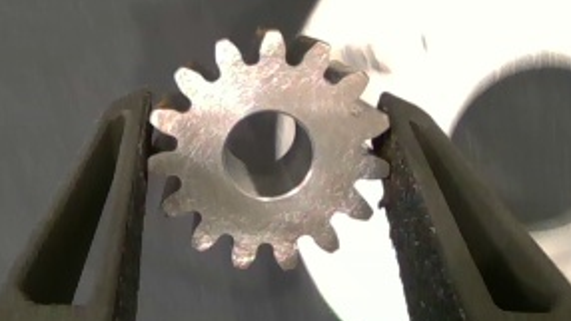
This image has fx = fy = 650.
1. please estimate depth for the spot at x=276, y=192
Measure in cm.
11.6 cm
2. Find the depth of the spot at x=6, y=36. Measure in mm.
163 mm
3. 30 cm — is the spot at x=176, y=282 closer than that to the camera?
yes
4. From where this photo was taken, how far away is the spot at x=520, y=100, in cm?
18.1 cm
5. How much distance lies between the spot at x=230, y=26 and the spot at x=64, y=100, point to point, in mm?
49 mm
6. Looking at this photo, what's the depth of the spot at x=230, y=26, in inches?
6.7 in
